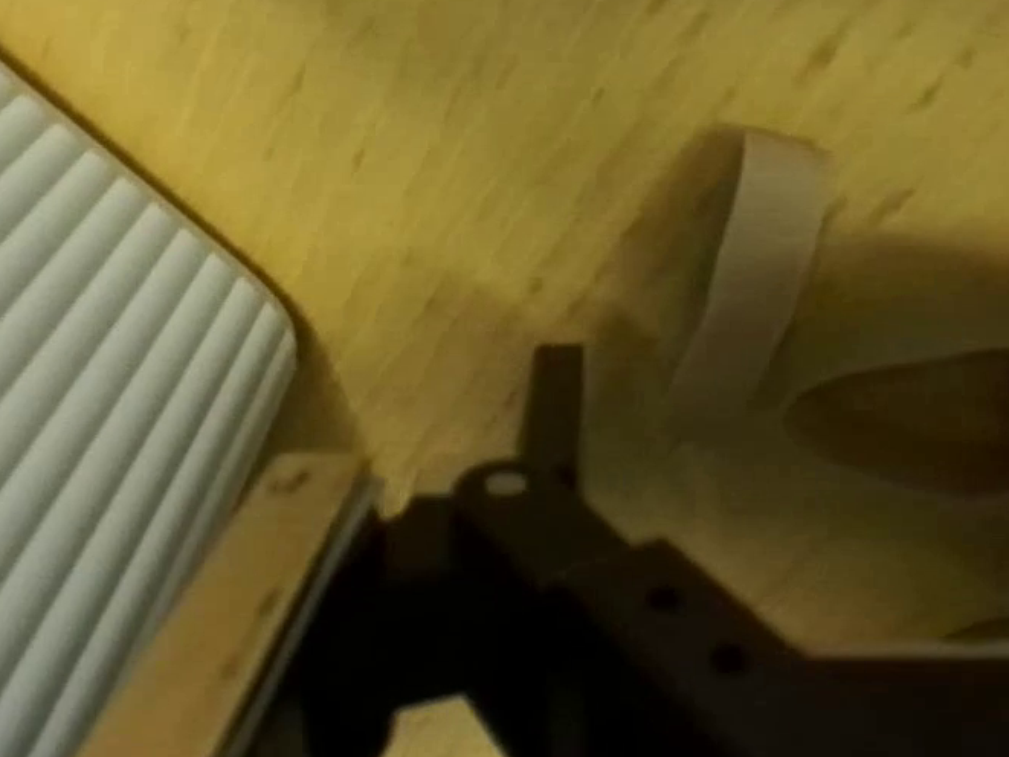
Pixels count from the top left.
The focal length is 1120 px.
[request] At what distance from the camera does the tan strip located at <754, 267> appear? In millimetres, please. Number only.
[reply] 177
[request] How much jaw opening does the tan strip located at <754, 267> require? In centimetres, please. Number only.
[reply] 1.4
